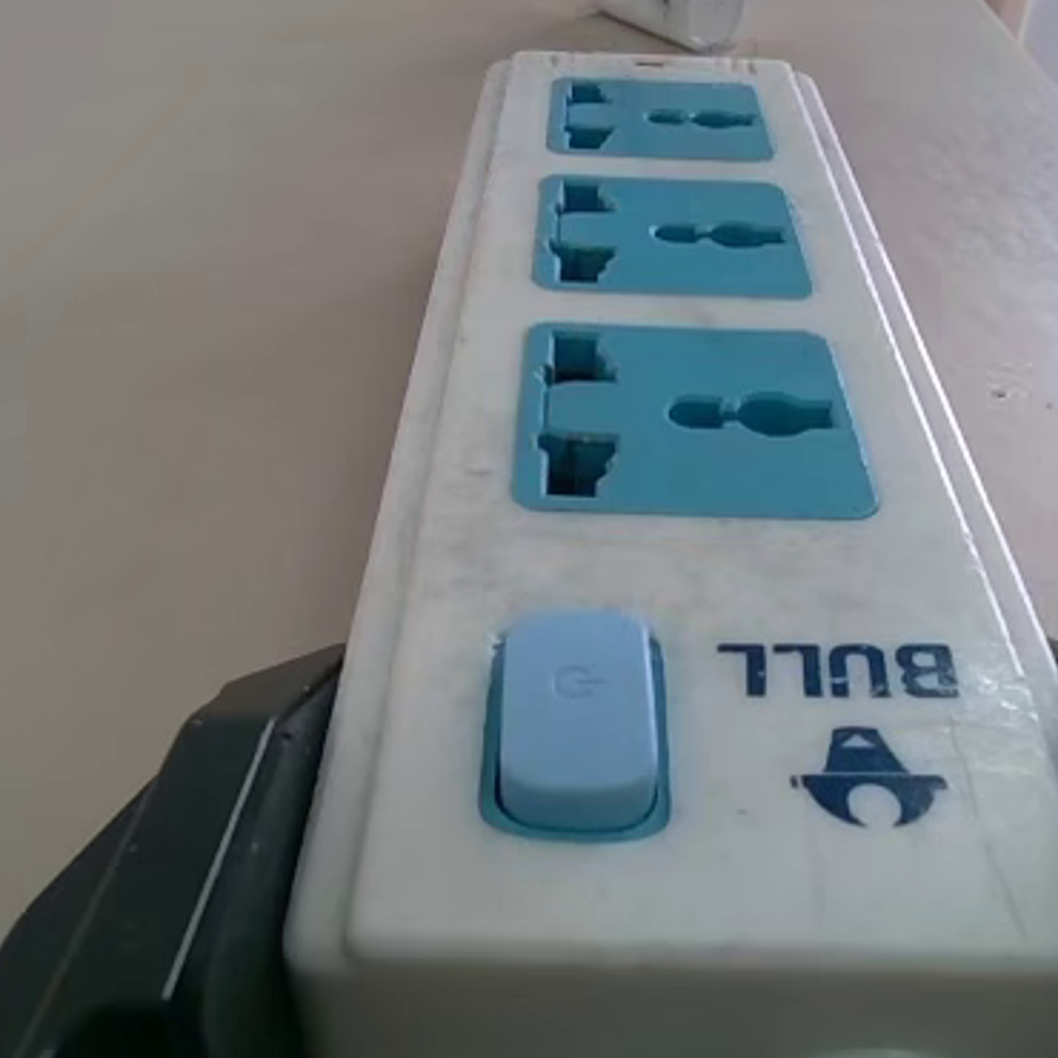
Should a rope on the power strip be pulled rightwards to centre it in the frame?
no

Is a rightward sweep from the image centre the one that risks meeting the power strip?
yes

